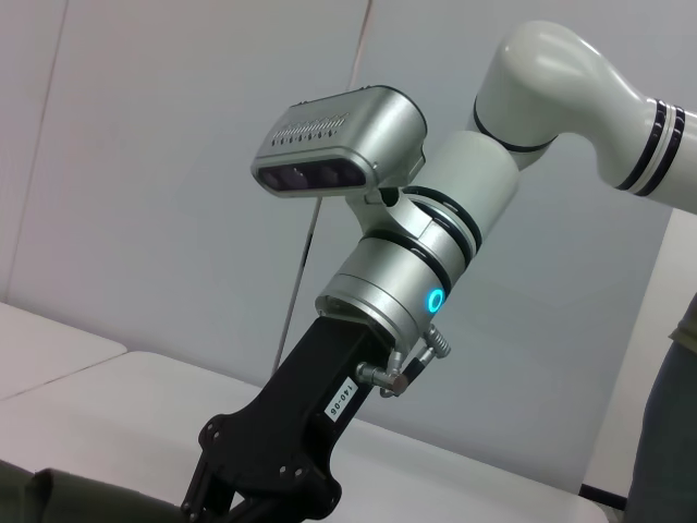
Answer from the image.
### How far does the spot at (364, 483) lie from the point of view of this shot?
It's 25.0 inches away.

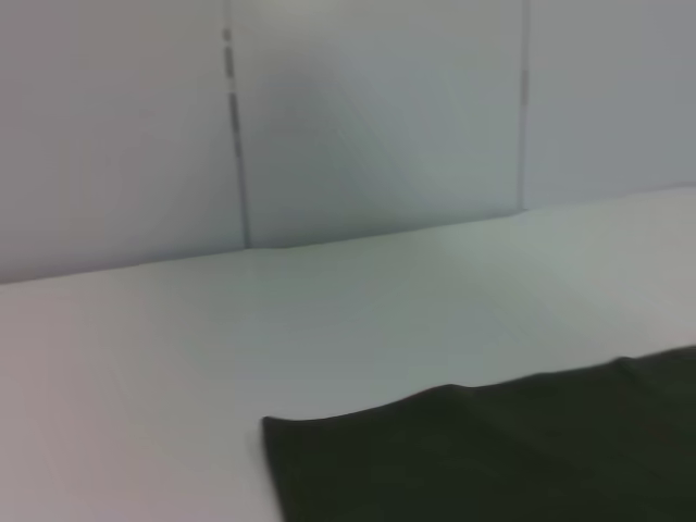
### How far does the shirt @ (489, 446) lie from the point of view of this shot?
It's 15.8 inches away.

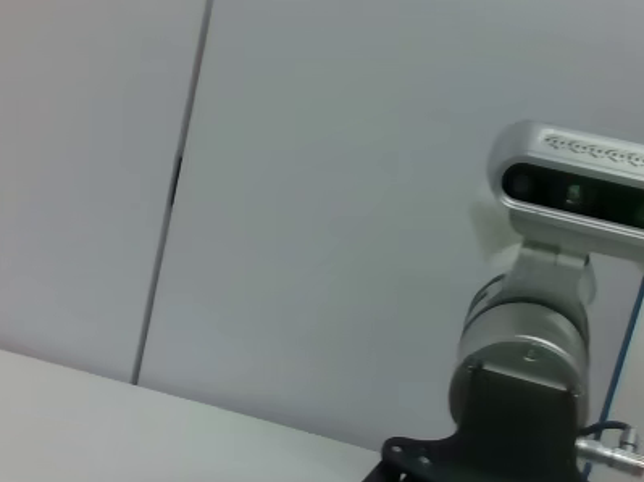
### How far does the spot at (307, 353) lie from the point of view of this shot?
It's 32.7 inches away.

